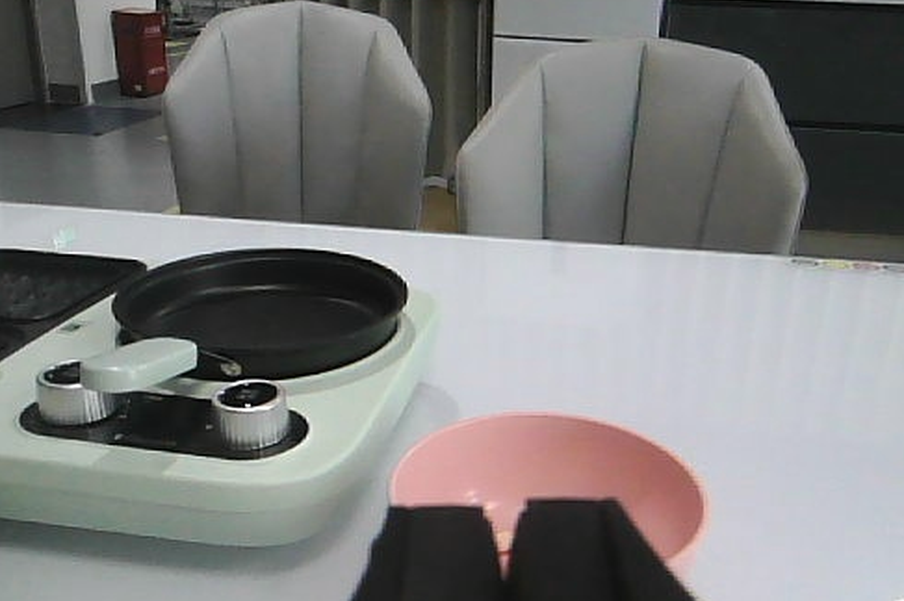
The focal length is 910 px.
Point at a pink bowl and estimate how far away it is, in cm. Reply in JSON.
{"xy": [494, 462], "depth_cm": 42.9}
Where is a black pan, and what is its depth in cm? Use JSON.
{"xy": [268, 314], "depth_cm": 55.8}
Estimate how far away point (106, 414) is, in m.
0.419
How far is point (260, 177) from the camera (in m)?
1.790
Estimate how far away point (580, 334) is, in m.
0.694
